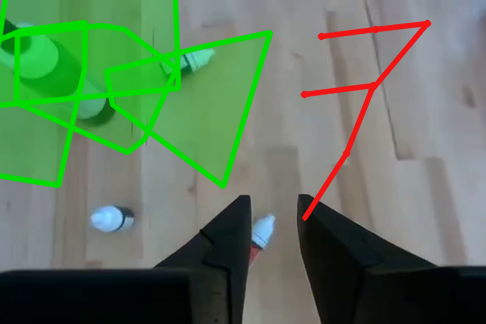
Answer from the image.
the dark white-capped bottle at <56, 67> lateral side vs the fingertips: Left.
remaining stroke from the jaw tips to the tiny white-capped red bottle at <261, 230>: 10 cm.
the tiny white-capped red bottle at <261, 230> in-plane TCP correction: 0 cm left, 7 cm down.
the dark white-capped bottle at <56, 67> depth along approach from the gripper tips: 9 cm.
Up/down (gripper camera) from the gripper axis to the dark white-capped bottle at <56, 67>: Up.
